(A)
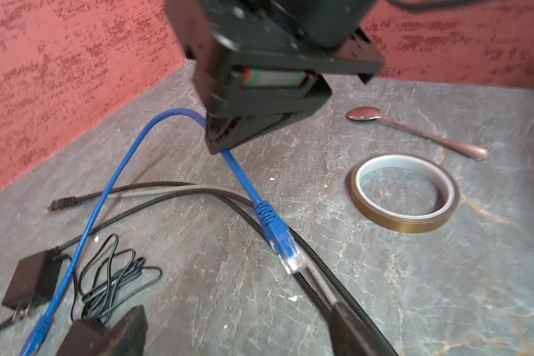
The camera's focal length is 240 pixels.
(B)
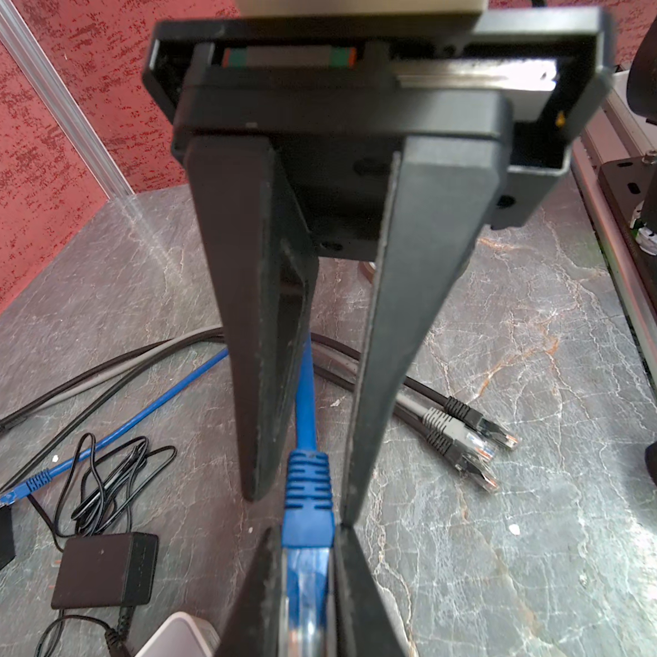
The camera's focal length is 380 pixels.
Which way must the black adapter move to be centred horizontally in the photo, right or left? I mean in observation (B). Right
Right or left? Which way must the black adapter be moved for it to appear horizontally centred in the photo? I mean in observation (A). Right
